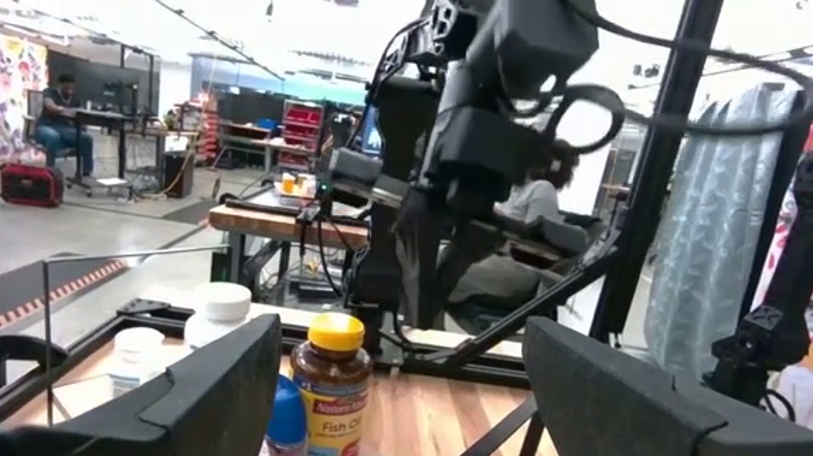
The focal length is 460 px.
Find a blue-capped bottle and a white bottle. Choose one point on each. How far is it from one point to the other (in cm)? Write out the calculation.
Blue-capped bottle: pixel (283, 451), depth ≈ 36.1 cm
White bottle: pixel (135, 367), depth ≈ 42.7 cm
Gap across the image ≈ 16.0 cm
Depth gap = 42.7 - 36.1 = 6.6 cm
Distance = √(gap across the image² + depth gap²) = √(16.0² + 6.6²) = 17.3 cm
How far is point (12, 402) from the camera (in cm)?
48.3
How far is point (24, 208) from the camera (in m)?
4.18
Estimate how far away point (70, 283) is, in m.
2.76
